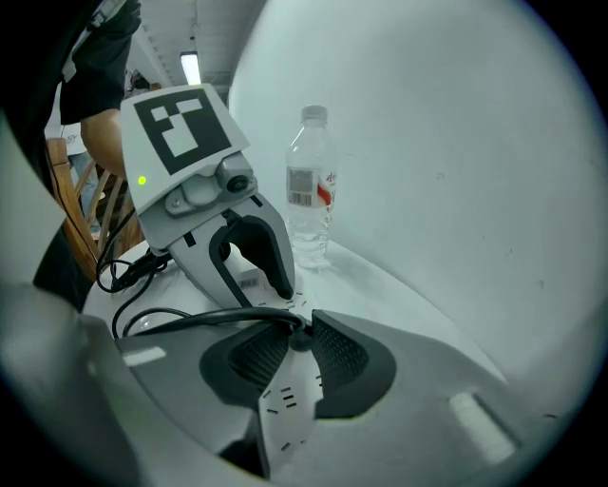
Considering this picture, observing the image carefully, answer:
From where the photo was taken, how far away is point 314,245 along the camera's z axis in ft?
0.665

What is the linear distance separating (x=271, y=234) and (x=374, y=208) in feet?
0.634

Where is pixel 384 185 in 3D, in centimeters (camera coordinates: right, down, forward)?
(13.2, -8.9, 20.6)

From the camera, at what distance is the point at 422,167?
5.81 inches

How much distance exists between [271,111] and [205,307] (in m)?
0.729

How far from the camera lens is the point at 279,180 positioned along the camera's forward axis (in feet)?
1.860

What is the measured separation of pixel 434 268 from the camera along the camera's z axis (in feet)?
0.527

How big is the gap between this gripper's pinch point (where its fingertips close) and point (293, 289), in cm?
3.1

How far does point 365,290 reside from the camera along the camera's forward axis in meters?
0.196

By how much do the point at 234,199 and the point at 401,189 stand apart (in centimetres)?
22.0

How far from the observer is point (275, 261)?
0.131 m

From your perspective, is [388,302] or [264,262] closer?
[264,262]

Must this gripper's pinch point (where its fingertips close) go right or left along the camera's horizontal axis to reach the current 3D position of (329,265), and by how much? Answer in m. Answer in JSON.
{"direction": "right", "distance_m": 0.052}

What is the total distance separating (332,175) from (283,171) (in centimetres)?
42.4

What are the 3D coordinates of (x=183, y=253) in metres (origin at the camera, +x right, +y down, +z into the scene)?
(-0.075, 0.008, 0.076)

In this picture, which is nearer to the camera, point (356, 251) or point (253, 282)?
point (253, 282)

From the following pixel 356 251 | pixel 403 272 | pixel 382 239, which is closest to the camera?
pixel 403 272

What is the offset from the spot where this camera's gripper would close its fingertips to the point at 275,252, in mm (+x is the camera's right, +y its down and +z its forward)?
(-18, -43, 24)

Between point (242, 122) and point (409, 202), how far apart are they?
139.9cm

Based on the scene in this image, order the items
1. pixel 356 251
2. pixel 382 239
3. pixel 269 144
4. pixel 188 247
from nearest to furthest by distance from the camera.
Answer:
pixel 188 247, pixel 382 239, pixel 356 251, pixel 269 144

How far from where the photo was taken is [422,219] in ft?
0.546

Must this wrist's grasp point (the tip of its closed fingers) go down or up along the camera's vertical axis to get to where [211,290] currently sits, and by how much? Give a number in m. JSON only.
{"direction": "up", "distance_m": 0.021}

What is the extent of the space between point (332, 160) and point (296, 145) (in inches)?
1.76

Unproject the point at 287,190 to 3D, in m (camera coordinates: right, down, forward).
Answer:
(-0.020, -0.065, 0.177)

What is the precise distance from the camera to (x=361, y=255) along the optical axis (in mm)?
282

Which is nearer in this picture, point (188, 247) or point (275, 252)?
point (188, 247)

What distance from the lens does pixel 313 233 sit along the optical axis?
0.190 meters
